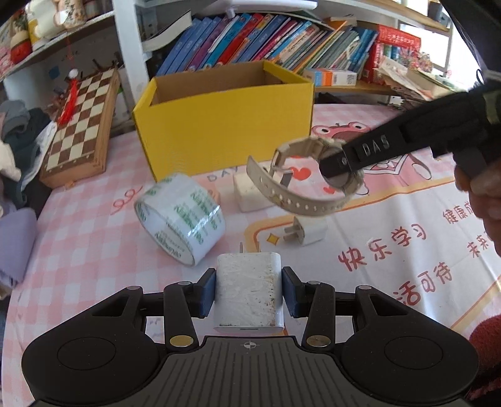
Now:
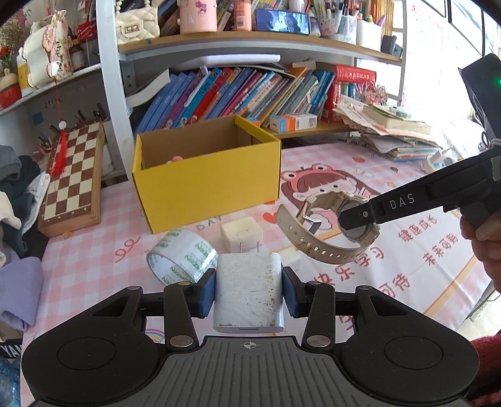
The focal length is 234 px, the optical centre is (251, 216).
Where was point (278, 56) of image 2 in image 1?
[314, 3]
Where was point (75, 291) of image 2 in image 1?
[66, 246]
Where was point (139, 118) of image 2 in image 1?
[159, 65]
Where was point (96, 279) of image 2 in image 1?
[88, 232]
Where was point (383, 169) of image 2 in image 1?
hidden
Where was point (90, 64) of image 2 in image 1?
[105, 11]
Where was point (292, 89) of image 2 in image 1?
[330, 42]
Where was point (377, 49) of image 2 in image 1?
[424, 13]
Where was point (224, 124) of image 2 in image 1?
[251, 69]
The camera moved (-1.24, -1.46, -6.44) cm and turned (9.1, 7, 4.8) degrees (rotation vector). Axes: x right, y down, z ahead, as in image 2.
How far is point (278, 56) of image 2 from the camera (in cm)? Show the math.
In image 1: (314, 3)
Lens distortion: too large to triangulate
Depth by eye: about 47.9 cm
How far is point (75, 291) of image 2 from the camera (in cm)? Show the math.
In image 1: (66, 246)
Lens distortion: too large to triangulate
Depth by eye: about 27.1 cm
